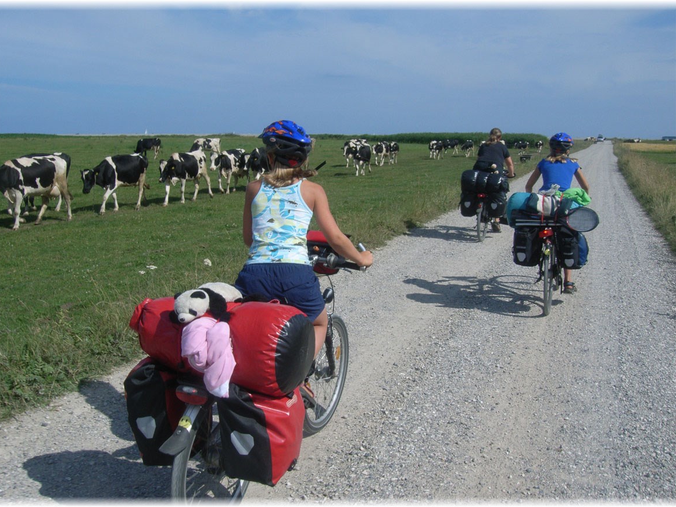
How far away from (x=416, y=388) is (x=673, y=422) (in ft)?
5.88

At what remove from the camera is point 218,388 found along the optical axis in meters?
2.47

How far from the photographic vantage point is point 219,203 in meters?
20.2

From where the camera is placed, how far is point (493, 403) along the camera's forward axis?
4334mm

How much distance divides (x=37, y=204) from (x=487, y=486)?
2119 cm

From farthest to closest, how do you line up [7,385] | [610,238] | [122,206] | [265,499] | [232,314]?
[122,206] → [610,238] → [7,385] → [265,499] → [232,314]

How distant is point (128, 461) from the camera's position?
3.45 m

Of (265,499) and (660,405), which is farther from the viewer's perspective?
(660,405)

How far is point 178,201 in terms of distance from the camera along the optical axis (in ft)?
69.1

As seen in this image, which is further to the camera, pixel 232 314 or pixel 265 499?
pixel 265 499

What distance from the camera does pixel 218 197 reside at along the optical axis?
72.4 feet

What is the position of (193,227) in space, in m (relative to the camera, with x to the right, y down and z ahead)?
(-3.70, -0.68, 15.02)

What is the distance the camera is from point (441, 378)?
188 inches

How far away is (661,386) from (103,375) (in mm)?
4378

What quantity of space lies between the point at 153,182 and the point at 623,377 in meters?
23.5

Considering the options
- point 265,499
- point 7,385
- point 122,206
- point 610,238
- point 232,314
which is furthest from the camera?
point 122,206

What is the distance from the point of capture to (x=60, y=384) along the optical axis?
428cm

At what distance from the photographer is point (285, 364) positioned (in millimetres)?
2568

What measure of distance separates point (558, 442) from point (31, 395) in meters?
3.57

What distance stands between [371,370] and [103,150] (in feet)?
144

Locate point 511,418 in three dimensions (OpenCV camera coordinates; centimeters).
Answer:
(122, 116, 410)

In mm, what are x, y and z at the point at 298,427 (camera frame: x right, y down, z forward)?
(-186, 814, 2744)

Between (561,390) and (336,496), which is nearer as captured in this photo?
(336,496)
